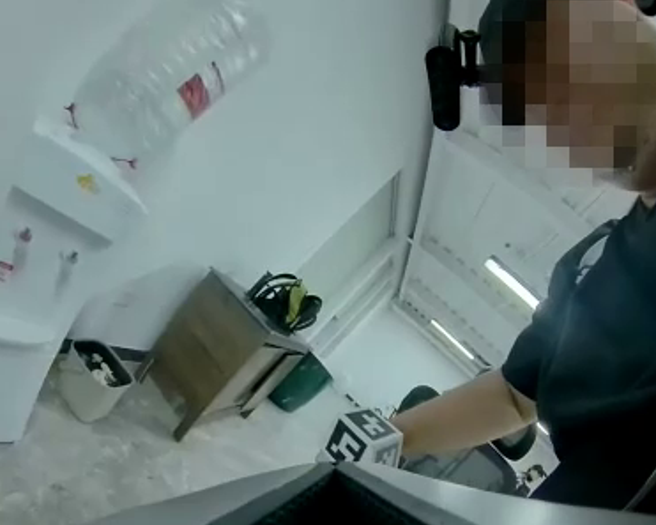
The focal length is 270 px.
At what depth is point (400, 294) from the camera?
556.4cm

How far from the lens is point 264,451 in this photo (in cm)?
151.4

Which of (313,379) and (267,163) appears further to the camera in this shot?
(313,379)

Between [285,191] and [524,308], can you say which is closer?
[285,191]

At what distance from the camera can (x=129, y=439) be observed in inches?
32.65

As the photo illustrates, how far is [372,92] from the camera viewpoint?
5.051 ft

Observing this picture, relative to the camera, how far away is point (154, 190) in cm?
98.4

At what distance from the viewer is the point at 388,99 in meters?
1.679

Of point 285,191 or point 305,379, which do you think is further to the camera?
point 305,379

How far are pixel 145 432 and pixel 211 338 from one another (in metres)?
0.561

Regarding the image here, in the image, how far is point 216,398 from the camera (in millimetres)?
1095

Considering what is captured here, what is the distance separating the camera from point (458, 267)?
368.8 centimetres

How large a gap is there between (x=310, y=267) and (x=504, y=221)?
204.2 centimetres

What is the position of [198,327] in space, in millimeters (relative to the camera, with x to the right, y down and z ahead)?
(-646, 302, 1228)

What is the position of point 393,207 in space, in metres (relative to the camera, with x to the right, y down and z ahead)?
(0.809, -0.703, 3.382)

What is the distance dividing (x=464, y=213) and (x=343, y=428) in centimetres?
319.6

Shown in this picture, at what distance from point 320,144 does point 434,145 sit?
4.302 feet

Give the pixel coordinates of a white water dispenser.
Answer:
(32, 299)
